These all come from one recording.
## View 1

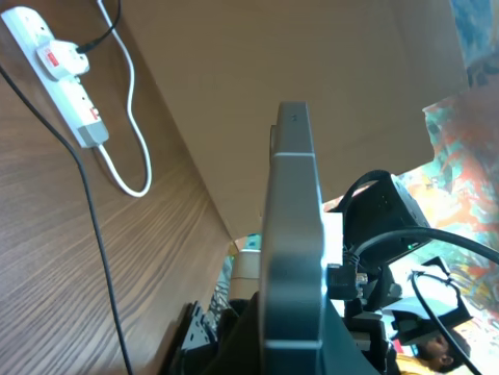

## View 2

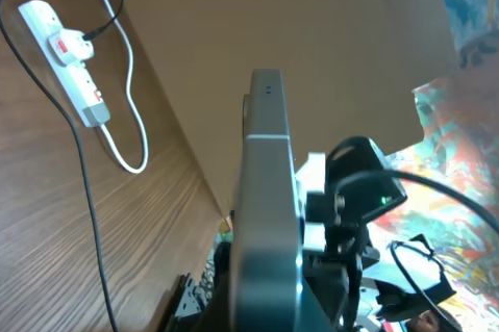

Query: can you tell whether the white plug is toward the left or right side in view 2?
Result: left
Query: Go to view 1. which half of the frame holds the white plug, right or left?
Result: left
